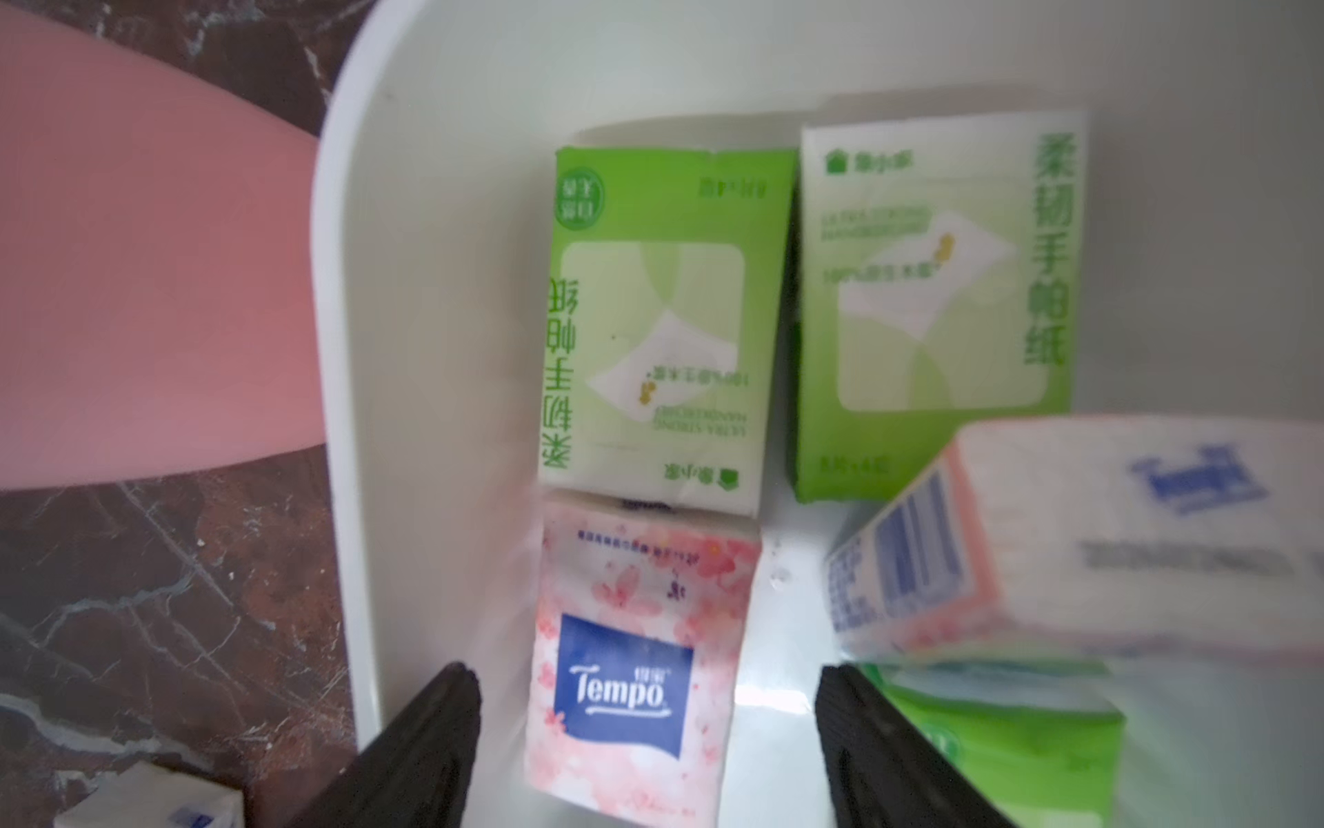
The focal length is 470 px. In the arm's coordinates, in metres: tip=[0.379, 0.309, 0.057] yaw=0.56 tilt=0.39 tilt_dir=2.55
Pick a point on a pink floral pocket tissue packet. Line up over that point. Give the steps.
Pink floral pocket tissue packet: at (645, 579)
Going straight down, the gripper lands at: (659, 640)
Gap right in the image ≈ -0.003 m
Gap up in the image ≈ 0.014 m
Image right, in the arm's axes = (cos(yaw), sin(yaw)) = (cos(0.56), sin(0.56)) = (0.847, 0.531)
Image up, in the arm's axes = (-sin(yaw), cos(yaw)) = (-0.531, 0.847)
Move = gap right * image right + gap up * image up = -0.003 * (0.847, 0.531) + 0.014 * (-0.531, 0.847) = (-0.010, 0.010) m
Goal = tip + move = (0.379, 0.309) + (-0.010, 0.010) = (0.369, 0.319) m
Length of the move = sqrt((-0.010)^2 + 0.010^2) = 0.014 m
Lined up before moving (within 0.02 m)? 0.014 < 0.02, so yes
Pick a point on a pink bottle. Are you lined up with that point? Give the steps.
Pink bottle: at (158, 346)
Going straight down, the gripper lands at: (659, 640)
Gap right in the image ≈ -0.077 m
Gap up in the image ≈ 0.062 m
Image right, in the arm's axes = (cos(yaw), sin(yaw)) = (cos(0.56), sin(0.56)) = (0.847, 0.531)
Image up, in the arm's axes = (-sin(yaw), cos(yaw)) = (-0.531, 0.847)
Move = gap right * image right + gap up * image up = -0.077 * (0.847, 0.531) + 0.062 * (-0.531, 0.847) = (-0.098, 0.012) m
Goal = tip + move = (0.379, 0.309) + (-0.098, 0.012) = (0.281, 0.321) m
Length of the move = sqrt((-0.098)^2 + 0.012^2) = 0.099 m
Lined up (within 0.02 m)? 0.099 >= 0.02, so no
